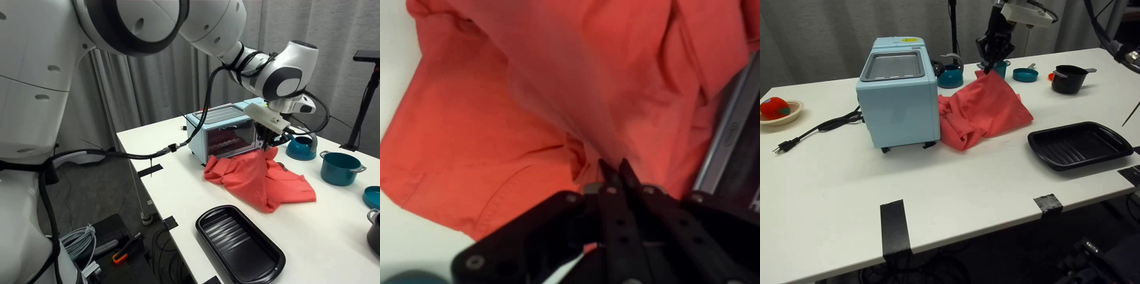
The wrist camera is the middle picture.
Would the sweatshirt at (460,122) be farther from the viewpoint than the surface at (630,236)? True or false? True.
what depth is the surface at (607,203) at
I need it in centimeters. 11.6 centimeters.
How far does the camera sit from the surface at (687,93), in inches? 11.3 inches.
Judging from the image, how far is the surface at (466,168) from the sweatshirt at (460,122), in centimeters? 4.8 centimeters.
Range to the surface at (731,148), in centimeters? 31.8 centimeters.
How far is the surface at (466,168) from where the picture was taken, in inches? 11.4 inches.
